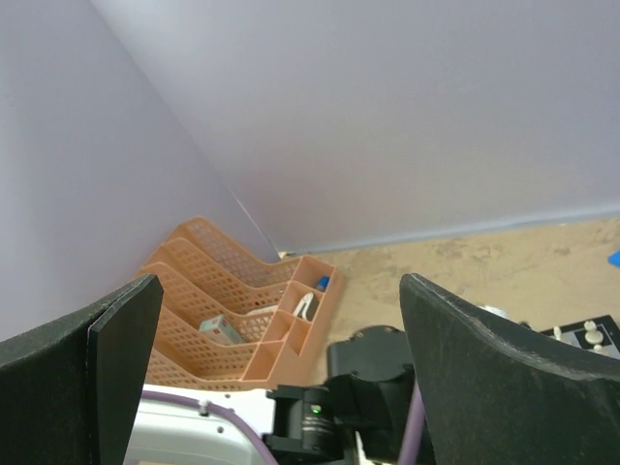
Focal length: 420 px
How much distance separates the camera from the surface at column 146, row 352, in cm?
13.0 cm.
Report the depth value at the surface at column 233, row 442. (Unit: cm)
32.3 cm.
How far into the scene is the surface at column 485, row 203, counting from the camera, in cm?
81.3 cm.
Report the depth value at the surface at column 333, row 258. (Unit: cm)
104.2 cm.
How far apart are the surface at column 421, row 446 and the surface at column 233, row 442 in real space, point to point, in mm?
142 mm.
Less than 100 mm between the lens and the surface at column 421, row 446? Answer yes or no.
No.
